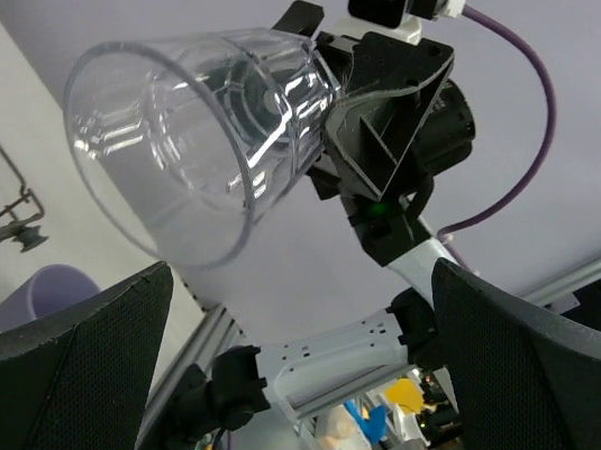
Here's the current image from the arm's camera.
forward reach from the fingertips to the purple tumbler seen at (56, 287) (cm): 12.9
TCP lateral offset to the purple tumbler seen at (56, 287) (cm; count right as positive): -23.0
